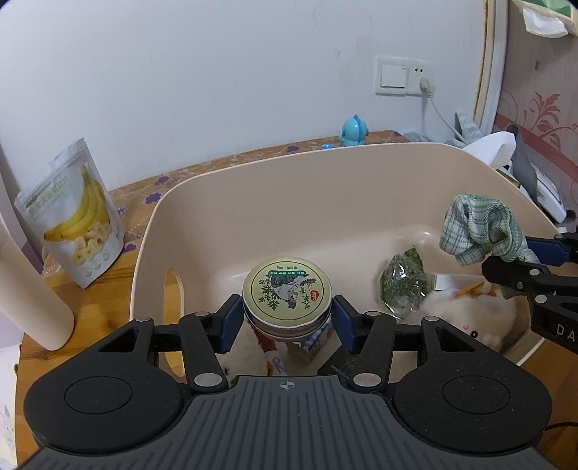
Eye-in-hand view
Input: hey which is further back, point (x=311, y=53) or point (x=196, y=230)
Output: point (x=311, y=53)
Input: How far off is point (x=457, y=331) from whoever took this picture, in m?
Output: roughly 0.080 m
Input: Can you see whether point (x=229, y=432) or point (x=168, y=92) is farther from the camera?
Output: point (x=168, y=92)
